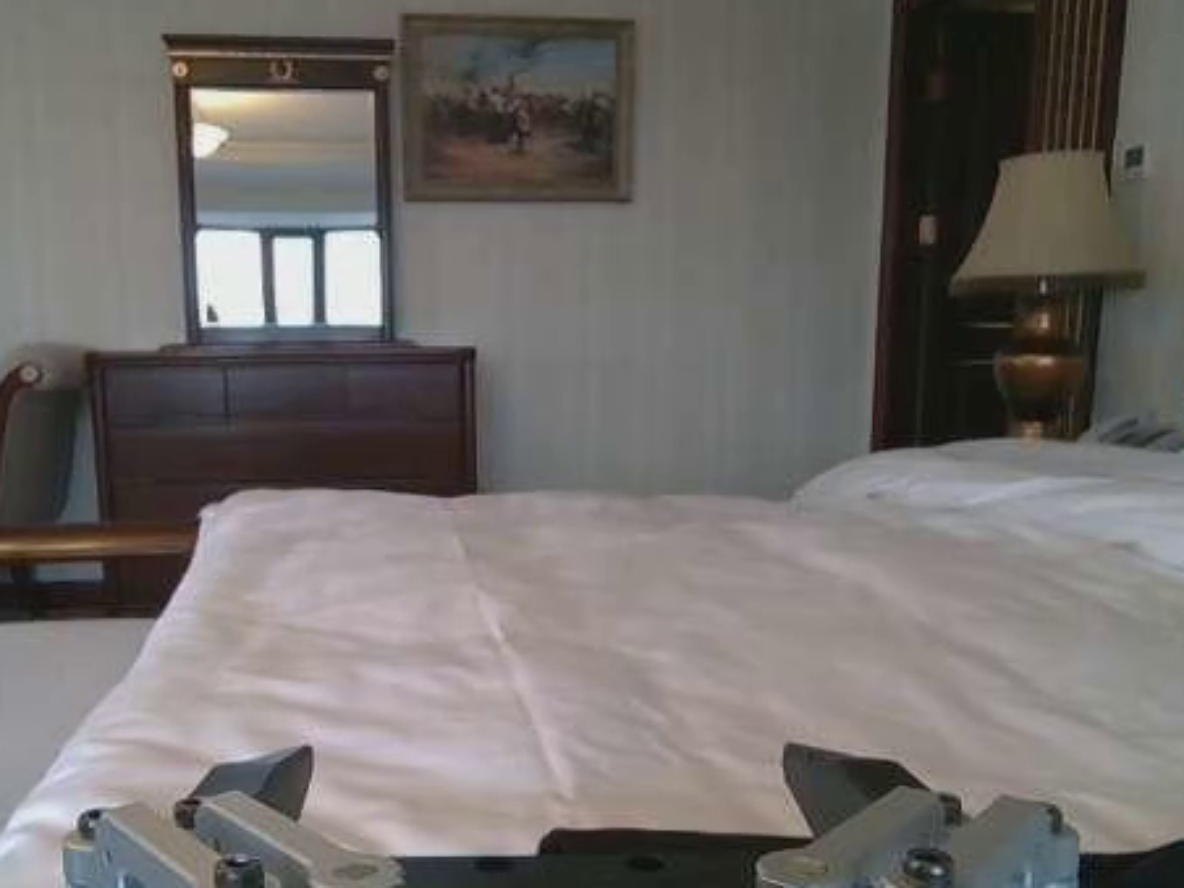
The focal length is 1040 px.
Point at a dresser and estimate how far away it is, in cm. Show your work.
Position in the image: (195, 425)
Endpoints: (95, 437), (472, 425)
Size in the image = sqrt((472 - 95)^2 + (437 - 425)^2) = 377 px
Real size: about 112.2 cm
Depth = focal length * real size / size in the image = 1040 * 112.2 / 377 = 309.5 cm
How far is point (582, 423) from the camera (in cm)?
374.3
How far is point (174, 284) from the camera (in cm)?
346.4
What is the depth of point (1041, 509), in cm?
134.9
